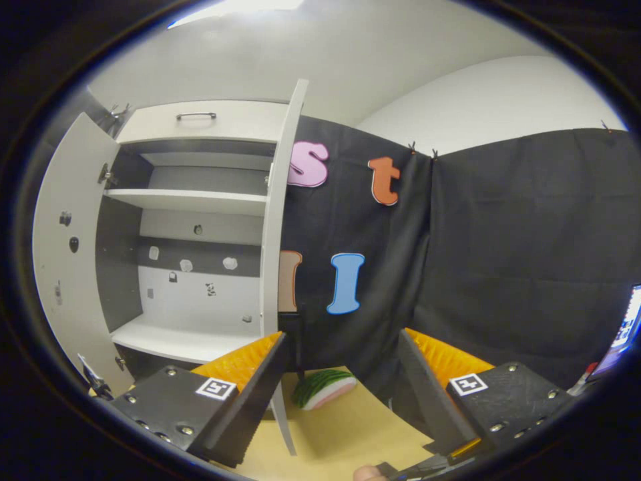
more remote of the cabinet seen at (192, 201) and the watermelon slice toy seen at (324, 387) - The watermelon slice toy.
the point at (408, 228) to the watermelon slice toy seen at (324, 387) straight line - 0.88 metres.
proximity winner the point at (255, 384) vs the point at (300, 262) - The point at (255, 384).
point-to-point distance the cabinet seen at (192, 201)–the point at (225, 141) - 0.18 metres.
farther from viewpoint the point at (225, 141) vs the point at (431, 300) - The point at (431, 300).
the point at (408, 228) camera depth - 1.00 metres.
